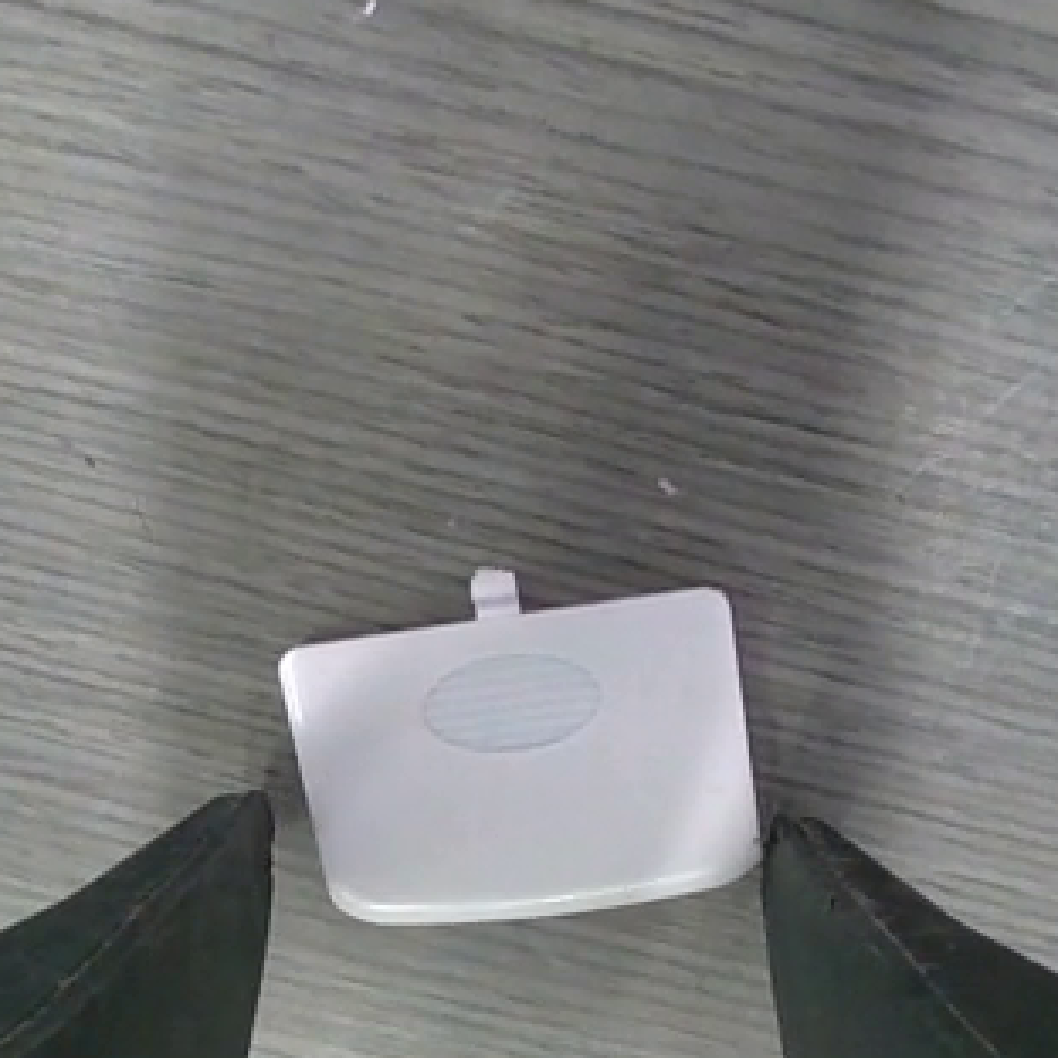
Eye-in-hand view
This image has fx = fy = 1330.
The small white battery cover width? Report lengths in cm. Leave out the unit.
4.8

